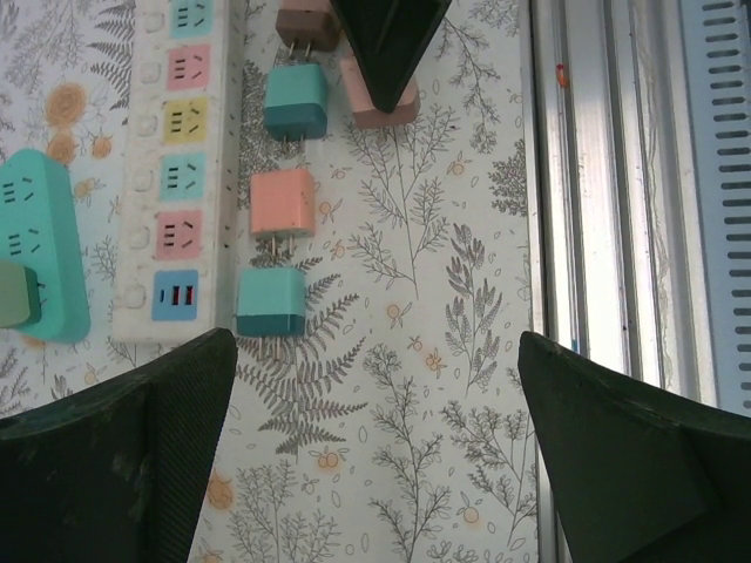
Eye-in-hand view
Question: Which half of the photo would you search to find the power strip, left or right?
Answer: left

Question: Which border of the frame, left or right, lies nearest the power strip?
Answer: left

